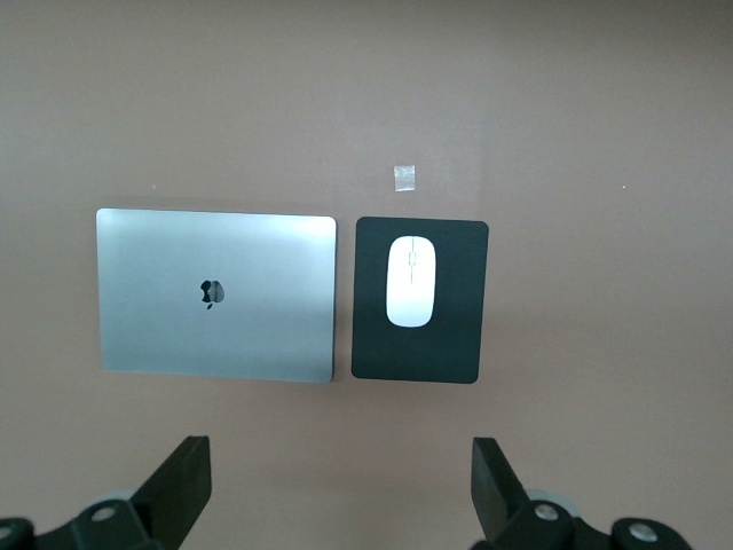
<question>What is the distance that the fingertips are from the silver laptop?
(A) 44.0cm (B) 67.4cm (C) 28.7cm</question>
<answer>A</answer>
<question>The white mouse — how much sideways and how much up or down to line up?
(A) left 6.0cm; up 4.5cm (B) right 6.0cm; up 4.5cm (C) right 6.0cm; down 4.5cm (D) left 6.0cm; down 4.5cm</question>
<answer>B</answer>
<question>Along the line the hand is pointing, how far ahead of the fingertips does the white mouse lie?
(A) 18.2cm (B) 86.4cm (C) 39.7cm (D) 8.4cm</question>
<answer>C</answer>
